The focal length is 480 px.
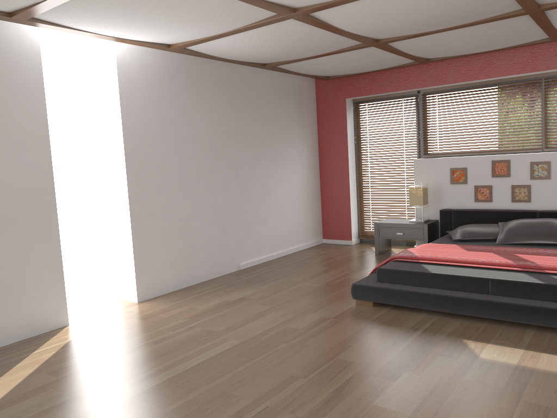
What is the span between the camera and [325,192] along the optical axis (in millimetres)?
7225

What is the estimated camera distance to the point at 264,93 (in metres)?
6.16

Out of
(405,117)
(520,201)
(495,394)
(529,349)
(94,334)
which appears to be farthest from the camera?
(405,117)

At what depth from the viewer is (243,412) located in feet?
8.20

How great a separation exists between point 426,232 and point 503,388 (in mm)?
3327

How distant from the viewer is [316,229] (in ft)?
23.6

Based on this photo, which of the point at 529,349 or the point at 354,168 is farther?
the point at 354,168

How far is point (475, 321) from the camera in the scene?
3624 mm

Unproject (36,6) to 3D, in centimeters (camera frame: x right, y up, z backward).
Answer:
(-156, 131, -311)

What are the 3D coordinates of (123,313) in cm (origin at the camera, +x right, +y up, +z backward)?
(-139, -94, -433)

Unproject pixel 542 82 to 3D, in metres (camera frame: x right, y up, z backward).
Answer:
(3.04, 1.46, -5.56)

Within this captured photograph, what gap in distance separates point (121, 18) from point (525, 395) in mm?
3406

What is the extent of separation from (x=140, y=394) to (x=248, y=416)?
708mm

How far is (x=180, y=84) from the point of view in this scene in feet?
16.6

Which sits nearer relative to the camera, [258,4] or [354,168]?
[258,4]

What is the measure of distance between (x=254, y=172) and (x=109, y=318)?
2582mm

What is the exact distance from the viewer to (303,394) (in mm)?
2647

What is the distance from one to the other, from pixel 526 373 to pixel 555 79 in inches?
159

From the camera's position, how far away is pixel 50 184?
395 cm

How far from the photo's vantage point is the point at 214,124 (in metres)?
5.44

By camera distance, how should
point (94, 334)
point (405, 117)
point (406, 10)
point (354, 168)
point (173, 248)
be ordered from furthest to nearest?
point (354, 168)
point (405, 117)
point (173, 248)
point (94, 334)
point (406, 10)

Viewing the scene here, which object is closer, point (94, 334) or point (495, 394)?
point (495, 394)

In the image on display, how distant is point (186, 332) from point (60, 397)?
1.11 metres
